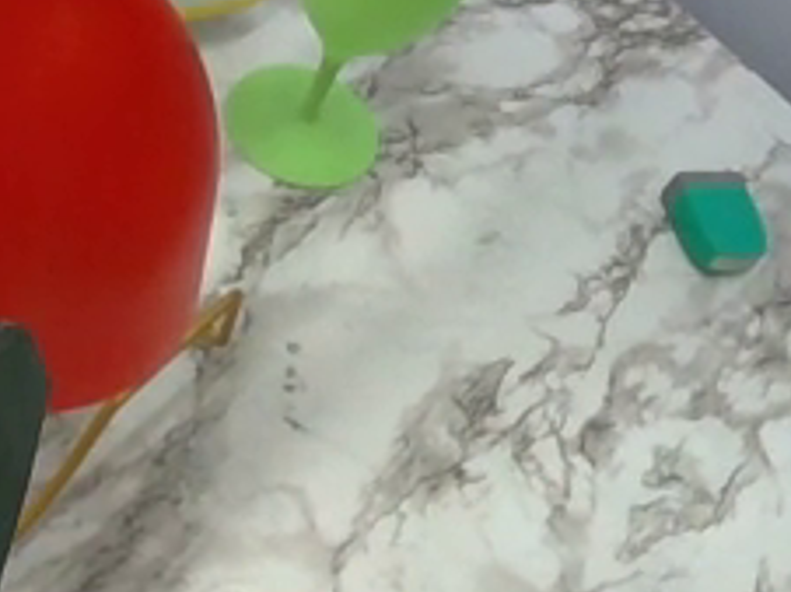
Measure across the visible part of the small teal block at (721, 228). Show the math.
Real size ≈ 5.9 cm
Opposite edges: (693, 172), (743, 272)
Apparent size = √((743 - 693)² + (272 - 172)²) = 112 px
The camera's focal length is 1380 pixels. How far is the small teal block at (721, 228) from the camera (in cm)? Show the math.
Depth = focal length × real size / apparent size = 1380 × 5.9 / 112 = 72.7 cm
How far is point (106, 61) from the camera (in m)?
0.277
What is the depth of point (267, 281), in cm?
59.2
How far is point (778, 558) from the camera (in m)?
0.612
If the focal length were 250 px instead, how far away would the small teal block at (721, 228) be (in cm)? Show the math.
Depth = focal length × real size / apparent size = 250 × 5.9 / 112 = 13.2 cm
